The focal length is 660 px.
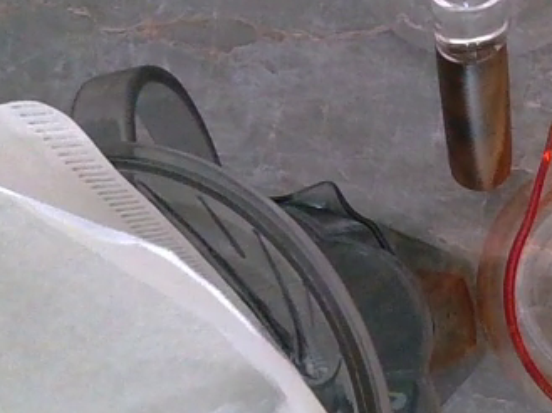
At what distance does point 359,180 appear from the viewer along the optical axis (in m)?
0.280

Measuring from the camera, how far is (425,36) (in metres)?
0.275

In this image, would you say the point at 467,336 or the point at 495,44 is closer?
the point at 495,44

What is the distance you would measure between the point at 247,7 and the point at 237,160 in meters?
0.070

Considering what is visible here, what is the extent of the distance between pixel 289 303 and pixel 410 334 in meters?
0.059

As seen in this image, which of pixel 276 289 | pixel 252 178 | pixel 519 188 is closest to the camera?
pixel 276 289

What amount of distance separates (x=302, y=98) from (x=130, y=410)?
186 millimetres

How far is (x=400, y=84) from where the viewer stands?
0.278 meters

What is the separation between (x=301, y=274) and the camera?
103mm

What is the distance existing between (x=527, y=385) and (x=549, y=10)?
14.9 centimetres

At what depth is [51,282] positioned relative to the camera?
0.121m

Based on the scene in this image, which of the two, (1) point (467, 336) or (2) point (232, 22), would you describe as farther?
(2) point (232, 22)

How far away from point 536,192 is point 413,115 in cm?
11.1

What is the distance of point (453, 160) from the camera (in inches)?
8.61

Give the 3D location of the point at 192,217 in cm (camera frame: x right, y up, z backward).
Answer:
(-1.5, -0.2, -12.3)

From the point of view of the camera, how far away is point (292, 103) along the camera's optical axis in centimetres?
29.7

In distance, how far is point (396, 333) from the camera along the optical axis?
165mm

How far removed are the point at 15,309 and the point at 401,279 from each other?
0.090m

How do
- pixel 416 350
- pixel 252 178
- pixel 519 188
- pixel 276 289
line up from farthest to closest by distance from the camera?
1. pixel 252 178
2. pixel 519 188
3. pixel 416 350
4. pixel 276 289

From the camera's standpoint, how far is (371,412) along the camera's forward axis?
0.097m

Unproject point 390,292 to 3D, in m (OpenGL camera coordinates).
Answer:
(0.030, -0.022, -0.167)

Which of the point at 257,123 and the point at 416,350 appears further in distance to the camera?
the point at 257,123

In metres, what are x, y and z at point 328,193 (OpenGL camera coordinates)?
(0.015, 0.003, -0.188)
